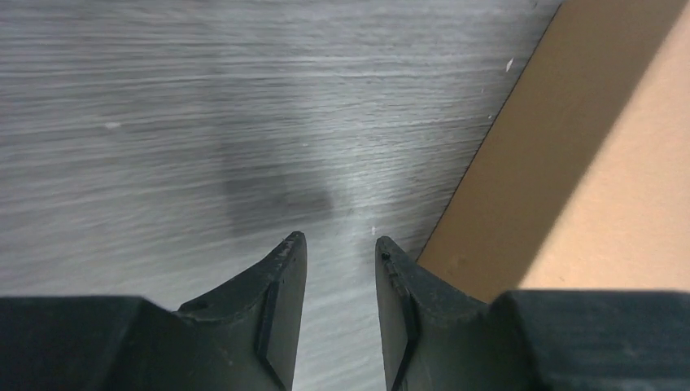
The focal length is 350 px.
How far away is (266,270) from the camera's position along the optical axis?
0.327 feet

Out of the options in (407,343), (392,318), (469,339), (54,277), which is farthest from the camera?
(54,277)

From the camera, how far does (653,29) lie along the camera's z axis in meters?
0.137

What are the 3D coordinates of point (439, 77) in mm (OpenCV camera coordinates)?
(46, -59, 171)

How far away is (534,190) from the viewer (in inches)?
6.04

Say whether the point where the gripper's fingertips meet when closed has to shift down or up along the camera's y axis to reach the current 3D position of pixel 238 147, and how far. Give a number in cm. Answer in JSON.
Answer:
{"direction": "up", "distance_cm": 3.9}

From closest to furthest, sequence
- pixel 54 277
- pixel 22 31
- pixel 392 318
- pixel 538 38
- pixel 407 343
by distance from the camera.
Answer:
pixel 407 343
pixel 392 318
pixel 22 31
pixel 54 277
pixel 538 38

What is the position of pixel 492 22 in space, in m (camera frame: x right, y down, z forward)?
(0.074, -0.087, 0.173)

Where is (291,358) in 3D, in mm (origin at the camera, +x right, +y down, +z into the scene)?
(-16, 50, 108)

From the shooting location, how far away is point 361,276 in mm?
188

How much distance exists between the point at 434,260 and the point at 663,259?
0.115m

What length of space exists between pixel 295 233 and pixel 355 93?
68 mm

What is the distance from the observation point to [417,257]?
0.656ft

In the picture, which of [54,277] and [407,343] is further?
[54,277]

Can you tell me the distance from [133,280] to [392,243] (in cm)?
10.8

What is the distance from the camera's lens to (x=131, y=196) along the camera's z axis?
13.5cm

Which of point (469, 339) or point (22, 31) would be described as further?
point (22, 31)

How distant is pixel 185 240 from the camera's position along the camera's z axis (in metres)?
0.148

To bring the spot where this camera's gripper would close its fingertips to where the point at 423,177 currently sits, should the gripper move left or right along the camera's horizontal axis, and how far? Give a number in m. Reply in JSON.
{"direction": "right", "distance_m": 0.044}

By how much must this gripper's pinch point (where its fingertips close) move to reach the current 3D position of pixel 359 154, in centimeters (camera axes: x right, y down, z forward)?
(0.9, -3.8, 1.7)

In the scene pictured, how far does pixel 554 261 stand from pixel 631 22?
10.6cm

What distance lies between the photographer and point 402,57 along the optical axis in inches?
6.33

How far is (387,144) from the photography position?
0.561 ft

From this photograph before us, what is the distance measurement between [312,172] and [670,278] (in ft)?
0.651

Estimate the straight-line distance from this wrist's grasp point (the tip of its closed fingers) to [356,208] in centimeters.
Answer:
2.9

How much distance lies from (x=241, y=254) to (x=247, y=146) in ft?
0.161

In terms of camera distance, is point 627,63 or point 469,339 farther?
point 627,63
